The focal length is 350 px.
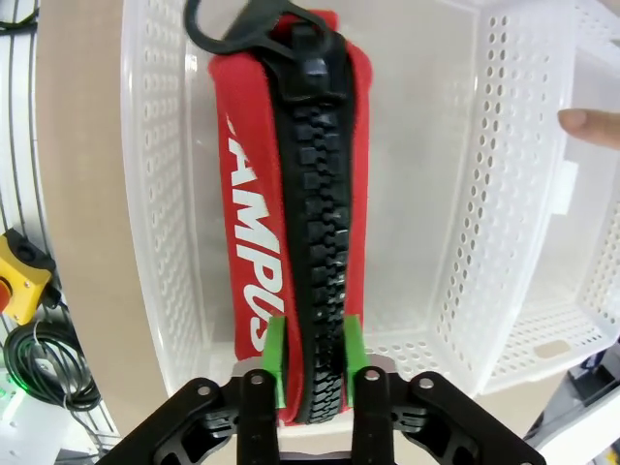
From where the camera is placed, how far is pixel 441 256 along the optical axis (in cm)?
25.7

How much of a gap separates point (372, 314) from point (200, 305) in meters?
0.13

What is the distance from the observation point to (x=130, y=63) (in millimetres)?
106

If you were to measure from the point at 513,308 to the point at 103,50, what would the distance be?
297 mm

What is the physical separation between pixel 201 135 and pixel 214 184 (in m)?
0.03

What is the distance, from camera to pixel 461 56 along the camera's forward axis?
196mm

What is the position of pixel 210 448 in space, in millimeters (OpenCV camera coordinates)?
(-31, 64, 91)

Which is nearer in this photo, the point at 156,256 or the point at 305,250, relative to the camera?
the point at 305,250

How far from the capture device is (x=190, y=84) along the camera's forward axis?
0.585 feet

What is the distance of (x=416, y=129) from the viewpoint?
0.696 ft

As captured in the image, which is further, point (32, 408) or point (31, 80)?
point (32, 408)

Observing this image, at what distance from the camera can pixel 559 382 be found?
406 mm

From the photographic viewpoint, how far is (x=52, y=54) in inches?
5.90

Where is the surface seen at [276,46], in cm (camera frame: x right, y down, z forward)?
(-1.1, -6.1, 9.9)

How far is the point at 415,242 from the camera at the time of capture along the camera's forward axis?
0.25 metres

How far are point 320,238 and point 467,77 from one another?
0.17m

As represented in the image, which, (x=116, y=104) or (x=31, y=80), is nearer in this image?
(x=116, y=104)

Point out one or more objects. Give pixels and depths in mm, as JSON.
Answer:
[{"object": "pouch", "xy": [246, 222], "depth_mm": 151}]
